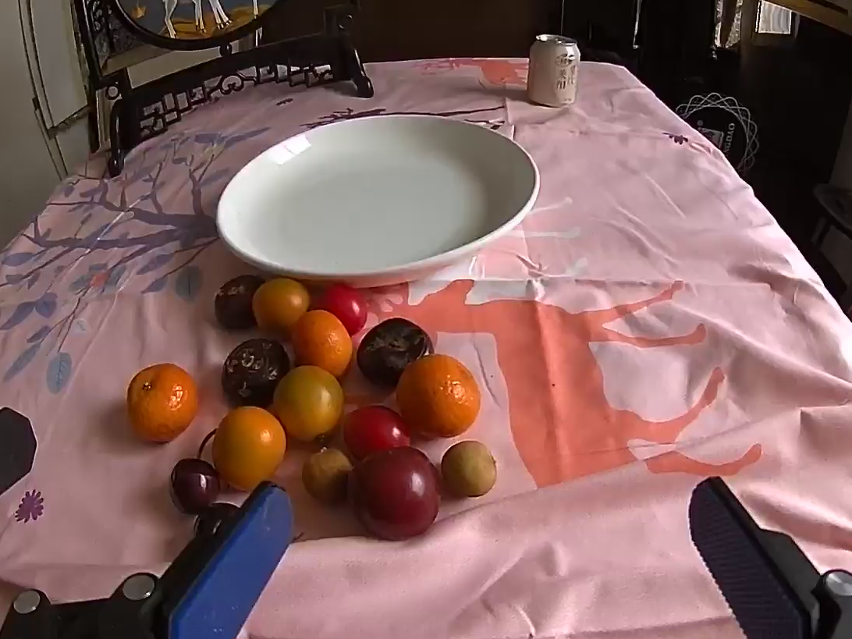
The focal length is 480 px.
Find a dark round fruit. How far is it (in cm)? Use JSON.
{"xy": [396, 342], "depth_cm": 25.1}
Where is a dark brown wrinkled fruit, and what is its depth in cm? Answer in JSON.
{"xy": [232, 304], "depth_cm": 27.2}
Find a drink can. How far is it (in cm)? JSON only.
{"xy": [552, 54], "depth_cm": 51.0}
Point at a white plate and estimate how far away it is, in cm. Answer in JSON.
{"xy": [374, 198], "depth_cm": 37.5}
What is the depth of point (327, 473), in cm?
19.9
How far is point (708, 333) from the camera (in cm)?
28.3
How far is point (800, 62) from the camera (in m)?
1.00
